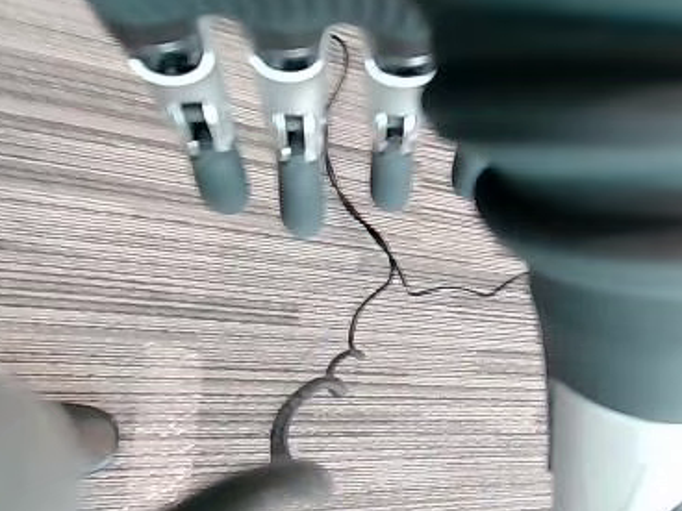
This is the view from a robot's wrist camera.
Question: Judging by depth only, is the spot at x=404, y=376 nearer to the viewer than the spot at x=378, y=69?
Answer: No

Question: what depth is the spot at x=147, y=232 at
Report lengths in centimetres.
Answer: 62.4 cm

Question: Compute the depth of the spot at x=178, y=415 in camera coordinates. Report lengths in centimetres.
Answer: 58.9 cm

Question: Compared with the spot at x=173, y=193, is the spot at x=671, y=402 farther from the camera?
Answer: No

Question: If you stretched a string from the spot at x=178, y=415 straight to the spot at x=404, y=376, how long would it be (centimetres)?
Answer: 26.7 cm

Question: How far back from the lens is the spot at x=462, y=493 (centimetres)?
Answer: 66.7 cm

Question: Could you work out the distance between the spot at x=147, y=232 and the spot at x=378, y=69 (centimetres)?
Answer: 52.7 cm

